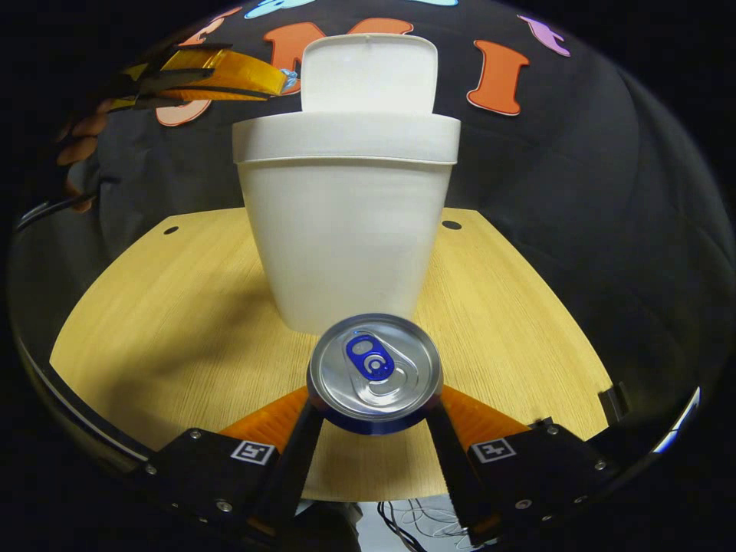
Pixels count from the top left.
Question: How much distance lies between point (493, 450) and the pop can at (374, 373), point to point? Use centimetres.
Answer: 6.6

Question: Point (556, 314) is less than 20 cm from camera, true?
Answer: No.

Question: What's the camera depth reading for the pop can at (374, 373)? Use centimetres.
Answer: 10.3

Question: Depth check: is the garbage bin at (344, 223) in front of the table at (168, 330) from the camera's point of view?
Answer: Yes.

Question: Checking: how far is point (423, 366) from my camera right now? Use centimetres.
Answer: 10.7

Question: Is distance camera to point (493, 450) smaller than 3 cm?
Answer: No.

